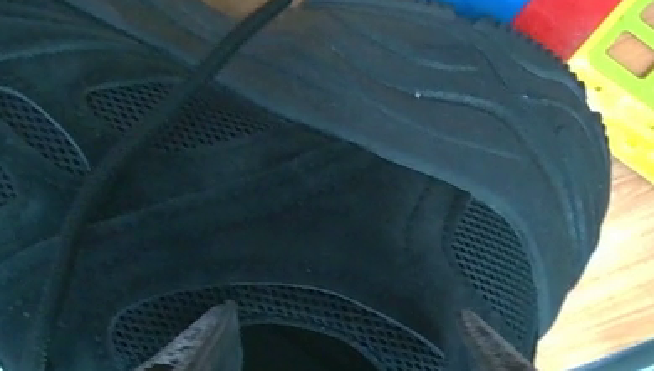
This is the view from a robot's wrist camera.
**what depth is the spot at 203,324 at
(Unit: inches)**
4.9 in or so.

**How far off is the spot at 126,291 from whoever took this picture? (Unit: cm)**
It's 14.2 cm away.

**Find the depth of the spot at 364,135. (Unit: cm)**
I'd estimate 14.1 cm.

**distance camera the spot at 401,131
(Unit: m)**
0.145 m.

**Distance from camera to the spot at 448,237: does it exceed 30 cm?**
no

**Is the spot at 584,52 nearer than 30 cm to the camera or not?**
yes

